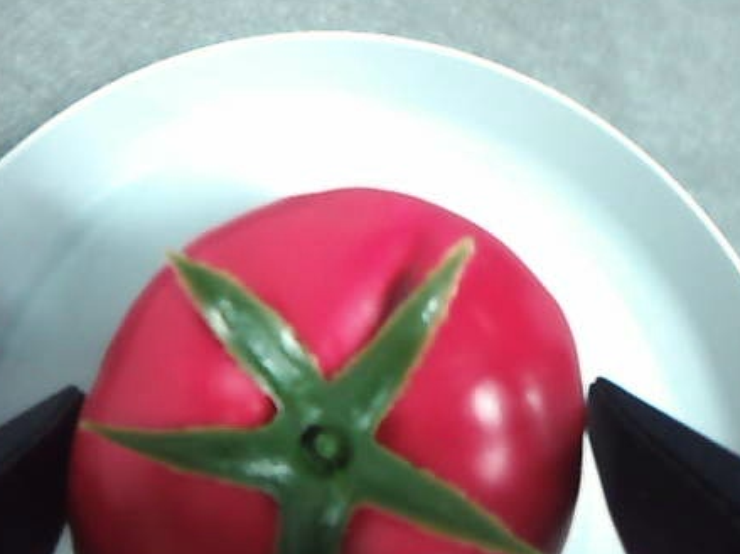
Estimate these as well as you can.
* **the tomato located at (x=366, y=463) L-R distance from jaws:** 0.2 centimeters right.
* **range to the grey plate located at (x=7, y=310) from gripper tips:** 7.8 centimeters.
